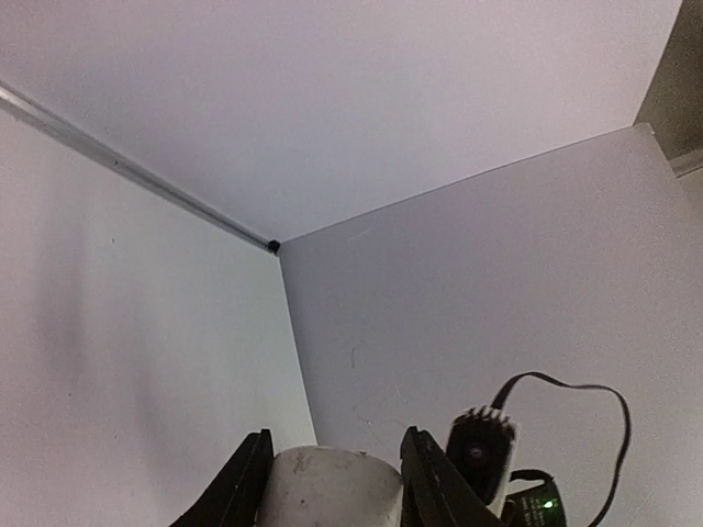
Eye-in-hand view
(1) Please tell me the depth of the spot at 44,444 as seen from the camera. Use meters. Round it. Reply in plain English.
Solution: The estimated depth of the spot at 44,444 from the camera is 0.23 m.
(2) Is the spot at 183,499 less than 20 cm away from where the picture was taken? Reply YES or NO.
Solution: NO
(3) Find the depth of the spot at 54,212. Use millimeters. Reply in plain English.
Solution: From the lens, the spot at 54,212 is about 316 mm away.
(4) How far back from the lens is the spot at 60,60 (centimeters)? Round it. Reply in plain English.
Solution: The spot at 60,60 appears at a camera distance of 29 cm.
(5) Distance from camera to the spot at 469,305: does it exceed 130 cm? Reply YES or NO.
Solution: NO
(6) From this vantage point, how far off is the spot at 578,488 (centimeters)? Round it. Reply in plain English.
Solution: The spot at 578,488 is at a depth of 54 cm.
